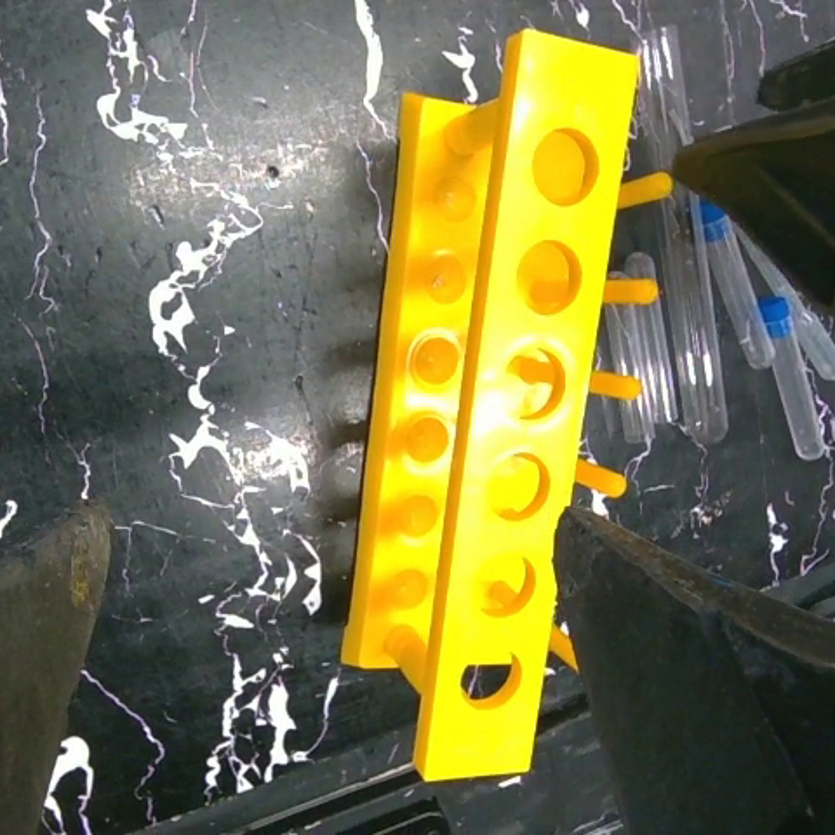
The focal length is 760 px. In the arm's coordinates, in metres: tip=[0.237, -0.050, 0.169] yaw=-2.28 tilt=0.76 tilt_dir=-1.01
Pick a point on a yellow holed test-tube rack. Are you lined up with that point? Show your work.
Yellow holed test-tube rack: pixel (508, 195)
Spot straight below the gripper: (224, 410)
Offset right in the picture ~ 0.069 m
Offset up in the picture ~ 0.072 m
Picture right, in the arm's axes = (cos(yaw), sin(yaw)) = (cos(-2.28), sin(-2.28)) = (-0.651, -0.759)
Picture up, in the arm's axes = (-sin(yaw), cos(yaw)) = (0.759, -0.651)
Move = offset right * picture right + offset up * picture up = 0.069 * (-0.651, -0.759) + 0.072 * (0.759, -0.651) = (0.010, -0.099) m
Goal = tip + move = (0.237, -0.050) + (0.010, -0.099) = (0.247, -0.149) m
Length of the move = sqrt(0.010**2 + (-0.099)**2) = 0.100 m
Lined up (within 0.02 m)? 0.100 >= 0.02, so no
